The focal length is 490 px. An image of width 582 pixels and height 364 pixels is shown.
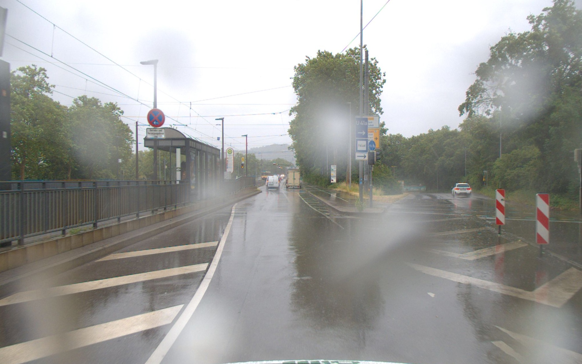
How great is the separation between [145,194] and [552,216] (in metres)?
10.3

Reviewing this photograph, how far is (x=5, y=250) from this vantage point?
7236mm

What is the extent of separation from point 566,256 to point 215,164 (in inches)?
772

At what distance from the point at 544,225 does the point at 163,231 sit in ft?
31.4

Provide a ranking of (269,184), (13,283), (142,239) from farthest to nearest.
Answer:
(269,184) > (142,239) > (13,283)

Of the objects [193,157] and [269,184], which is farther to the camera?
[269,184]

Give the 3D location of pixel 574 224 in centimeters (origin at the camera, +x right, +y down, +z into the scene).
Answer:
(566, 88, 994)

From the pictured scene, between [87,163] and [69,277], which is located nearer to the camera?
[69,277]

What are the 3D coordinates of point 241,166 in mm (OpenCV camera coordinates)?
(-6263, -1398, 56341)

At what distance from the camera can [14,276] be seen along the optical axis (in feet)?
22.3

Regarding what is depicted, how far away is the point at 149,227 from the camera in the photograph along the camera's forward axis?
528 inches

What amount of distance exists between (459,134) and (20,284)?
12225 mm

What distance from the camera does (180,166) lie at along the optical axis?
65.4ft

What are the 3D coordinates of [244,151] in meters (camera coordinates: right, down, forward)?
(-5.91, -3.07, 56.50)

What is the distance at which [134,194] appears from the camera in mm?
12927

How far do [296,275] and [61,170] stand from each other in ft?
238

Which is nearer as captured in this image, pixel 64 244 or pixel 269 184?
pixel 64 244

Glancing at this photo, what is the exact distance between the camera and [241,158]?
56.2m

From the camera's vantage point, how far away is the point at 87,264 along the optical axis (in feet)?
28.1

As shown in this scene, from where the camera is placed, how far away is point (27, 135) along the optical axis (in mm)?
52336

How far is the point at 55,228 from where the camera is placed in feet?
28.3

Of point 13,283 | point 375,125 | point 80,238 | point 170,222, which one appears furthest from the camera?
point 375,125

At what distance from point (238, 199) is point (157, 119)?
1715 centimetres
